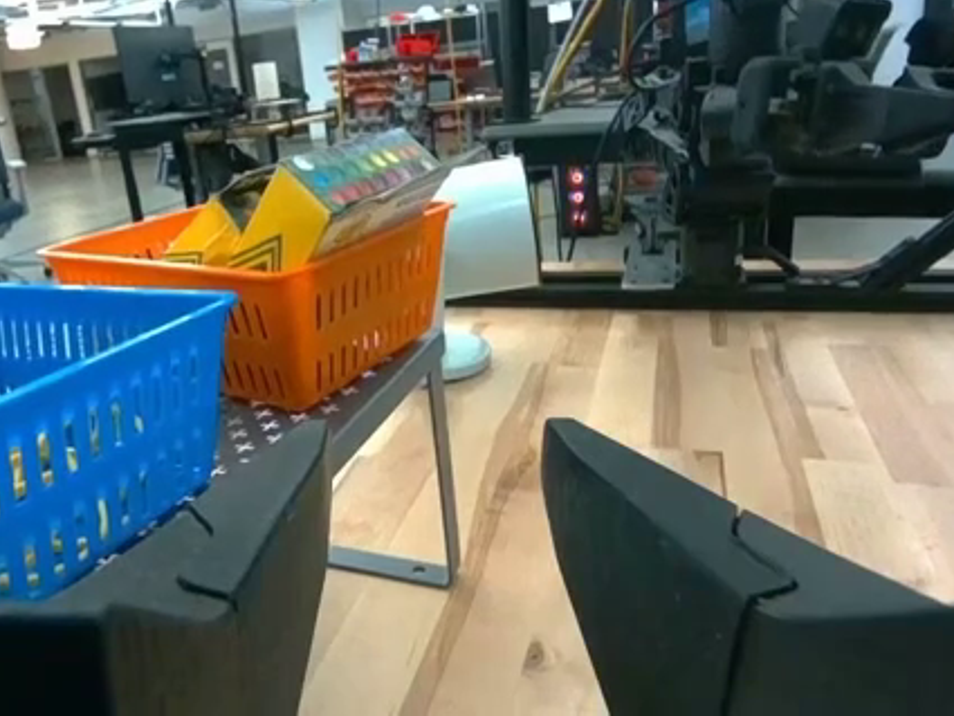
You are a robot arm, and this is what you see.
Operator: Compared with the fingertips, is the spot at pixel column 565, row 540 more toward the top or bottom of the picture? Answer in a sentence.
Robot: The spot at pixel column 565, row 540 is closer to the bottom edge than the fingertips.
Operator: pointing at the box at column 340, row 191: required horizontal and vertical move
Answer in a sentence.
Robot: Shift it 2.2 centimetres to the left and 1.3 centimetres up.
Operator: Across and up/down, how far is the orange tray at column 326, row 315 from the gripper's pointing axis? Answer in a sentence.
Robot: In the gripper's frame, pointing the fingers straight at the orange tray at column 326, row 315 calls for a shift of 2.8 centimetres to the left and 3.1 centimetres down.
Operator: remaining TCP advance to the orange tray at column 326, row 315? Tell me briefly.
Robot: Around 14.5 centimetres to go.
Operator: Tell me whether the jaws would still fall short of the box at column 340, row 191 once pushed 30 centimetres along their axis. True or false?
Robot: false
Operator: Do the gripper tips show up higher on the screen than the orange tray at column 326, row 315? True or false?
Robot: False.
